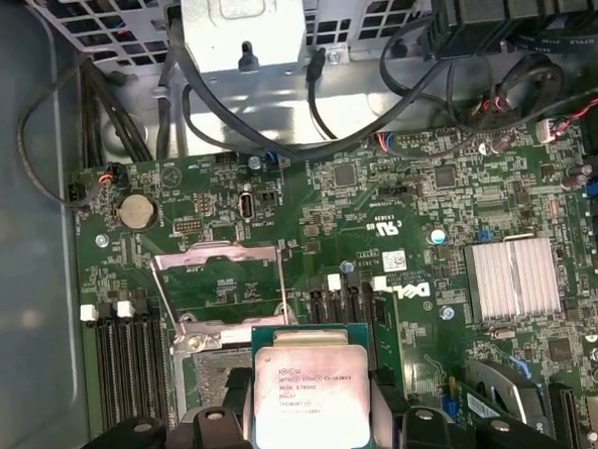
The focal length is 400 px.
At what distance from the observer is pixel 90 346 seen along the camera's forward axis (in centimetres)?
22.7

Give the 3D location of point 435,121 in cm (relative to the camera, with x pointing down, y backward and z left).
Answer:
(-6.4, -25.2, -8.5)

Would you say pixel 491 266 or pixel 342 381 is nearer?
pixel 342 381

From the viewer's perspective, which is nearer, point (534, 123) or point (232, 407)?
point (232, 407)

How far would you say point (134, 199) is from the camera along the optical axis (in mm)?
229

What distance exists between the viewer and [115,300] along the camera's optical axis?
0.752ft

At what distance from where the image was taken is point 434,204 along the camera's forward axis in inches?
9.27

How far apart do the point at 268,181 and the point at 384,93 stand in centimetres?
9.4

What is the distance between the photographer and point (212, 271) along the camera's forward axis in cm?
23.1

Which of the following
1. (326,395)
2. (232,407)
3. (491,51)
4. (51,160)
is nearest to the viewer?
(232,407)

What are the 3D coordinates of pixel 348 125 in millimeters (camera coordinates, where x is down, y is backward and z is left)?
(-62, -252, -31)

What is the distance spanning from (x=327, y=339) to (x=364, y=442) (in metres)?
0.040

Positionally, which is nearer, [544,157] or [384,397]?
[384,397]

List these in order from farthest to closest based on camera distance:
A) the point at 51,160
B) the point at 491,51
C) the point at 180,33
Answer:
the point at 51,160, the point at 491,51, the point at 180,33

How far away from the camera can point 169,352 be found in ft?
0.744

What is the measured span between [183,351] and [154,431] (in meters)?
0.130

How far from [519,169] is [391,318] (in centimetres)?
12.2

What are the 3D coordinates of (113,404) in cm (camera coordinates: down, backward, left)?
(10.3, -22.3, 10.6)

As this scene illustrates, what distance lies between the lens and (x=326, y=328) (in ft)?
0.530

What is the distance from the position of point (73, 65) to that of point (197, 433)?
0.218 meters

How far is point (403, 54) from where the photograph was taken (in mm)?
258

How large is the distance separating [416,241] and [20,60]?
0.237 m

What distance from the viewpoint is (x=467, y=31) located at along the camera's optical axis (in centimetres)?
17.3
